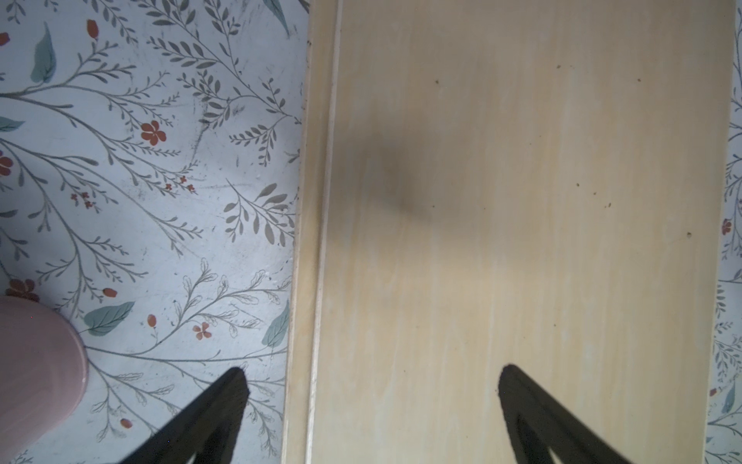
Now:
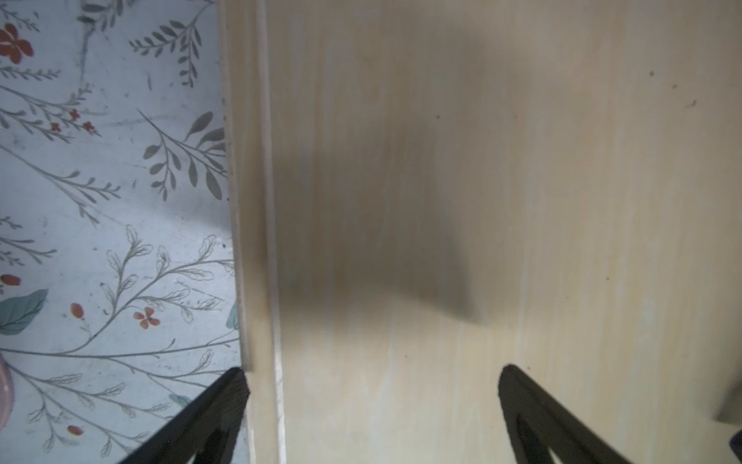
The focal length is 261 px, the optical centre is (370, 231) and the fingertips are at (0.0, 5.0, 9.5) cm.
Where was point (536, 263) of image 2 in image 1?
[501, 310]
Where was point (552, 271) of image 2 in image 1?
[513, 318]
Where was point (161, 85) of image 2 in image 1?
[245, 164]
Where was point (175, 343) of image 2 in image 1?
[220, 354]
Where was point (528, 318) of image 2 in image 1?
[495, 351]
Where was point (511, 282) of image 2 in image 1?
[483, 323]
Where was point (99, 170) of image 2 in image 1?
[191, 217]
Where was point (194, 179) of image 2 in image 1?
[256, 228]
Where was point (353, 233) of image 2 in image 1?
[372, 278]
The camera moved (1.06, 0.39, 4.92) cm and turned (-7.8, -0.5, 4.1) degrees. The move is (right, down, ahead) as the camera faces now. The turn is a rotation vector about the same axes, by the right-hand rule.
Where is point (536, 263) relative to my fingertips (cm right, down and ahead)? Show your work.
Match in image 1: (501, 310)
Lens distortion: small
With the camera's turn undone = (501, 310) rotated by (7.8, 0.5, -4.1) degrees = (504, 264)
Shift in x = 504 - 536 = -32 px
Pixels from centre = 504 - 370 = 134 px
Depth = (focal length × move right - pixels from centre × move ahead) / shift = (261 × 1.06 - 134 × 4.92) / (-32) = (276.66 - 659.28) / (-32) = -382.62 / (-32) = 12.0 cm
Right of the camera = (x - centre x) × depth / focal length = (536 - 370) × 12.0 / 261 = 7.6 cm
Down from the camera = (y - centre y) × depth / focal length = (263 - 231) × 12.0 / 261 = 1.5 cm
Offset = (right, down, depth) - fingertips = (7.6, 1.5, 12.0) - (0.0, 5.0, 9.5) = (7.6, -3.5, 2.5) cm
Would the fingertips close on that exact spot? no
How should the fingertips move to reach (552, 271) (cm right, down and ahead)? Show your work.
Match in image 1: (513, 318)
Lens distortion: small
With the camera's turn undone = (513, 318) rotated by (7.8, 0.5, -4.1) degrees = (516, 270)
Shift in x = 516 - 552 = -36 px
Pixels from centre = 516 - 370 = 146 px
Depth = (focal length × move right - pixels from centre × move ahead) / shift = (261 × 1.06 - 146 × 4.92) / (-36) = (276.66 - 718.32) / (-36) = -441.66 / (-36) = 12.3 cm
Right of the camera = (x - centre x) × depth / focal length = (552 - 370) × 12.3 / 261 = 8.6 cm
Down from the camera = (y - centre y) × depth / focal length = (271 - 231) × 12.3 / 261 = 1.9 cm
Offset = (right, down, depth) - fingertips = (8.6, 1.9, 12.3) - (0.0, 5.0, 9.5) = (8.6, -3.1, 2.8) cm
Would the fingertips close on that exact spot? no
